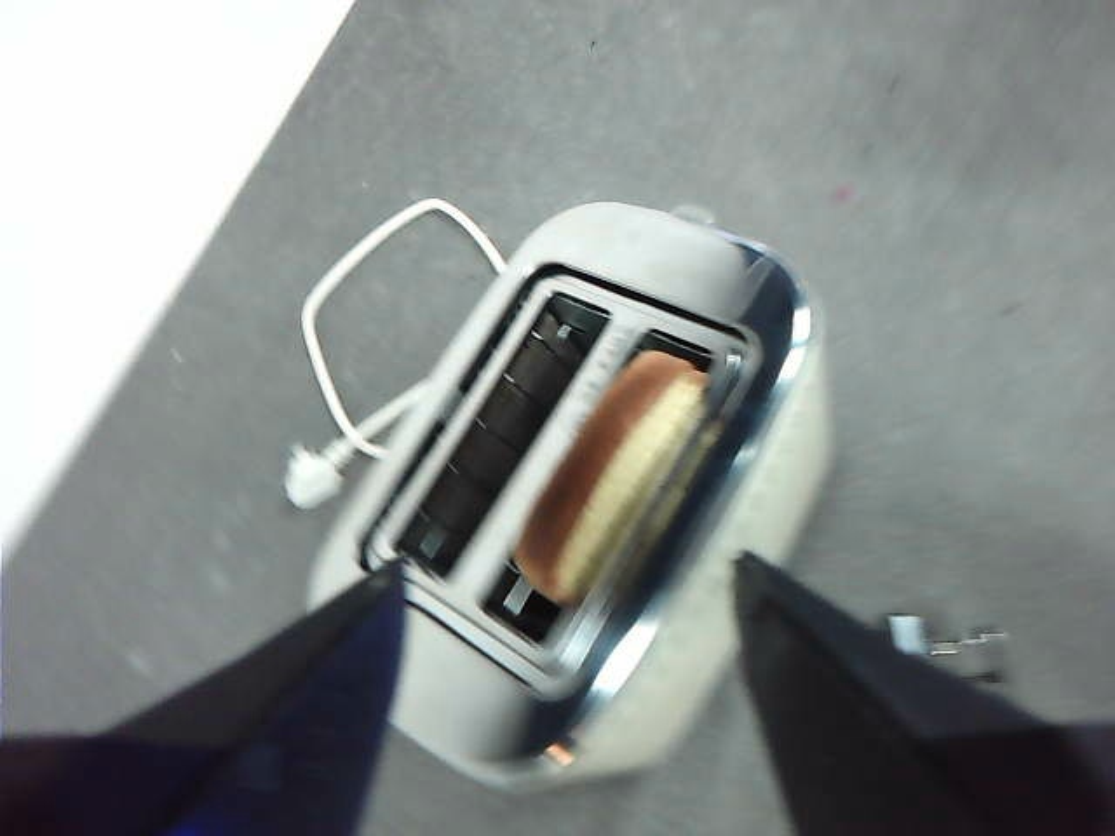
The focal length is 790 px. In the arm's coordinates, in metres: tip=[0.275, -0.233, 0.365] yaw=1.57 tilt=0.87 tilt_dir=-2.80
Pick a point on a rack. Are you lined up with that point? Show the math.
Rack: at (950, 643)
Going straight down, the gripper lands at: (821, 727)
Gap right in the image: about 0.072 m
Gap up in the image: about 0.040 m
Image right, in the arm's axes = (cos(yaw), sin(yaw)) = (cos(1.57), sin(1.57)) = (0.001, 1.000)
Image up, in the arm's axes = (-sin(yaw), cos(yaw)) = (-1.000, 0.001)
Move = gap right * image right + gap up * image up = 0.072 * (0.001, 1.000) + 0.040 * (-1.000, 0.001) = (-0.040, 0.072) m
Target = tip + move = (0.275, -0.233) + (-0.040, 0.072) = (0.235, -0.161) m
Length of the move = sqrt((-0.040)^2 + 0.072^2) = 0.082 m
Lined up (within 0.02 m)? 0.082 >= 0.02, so no
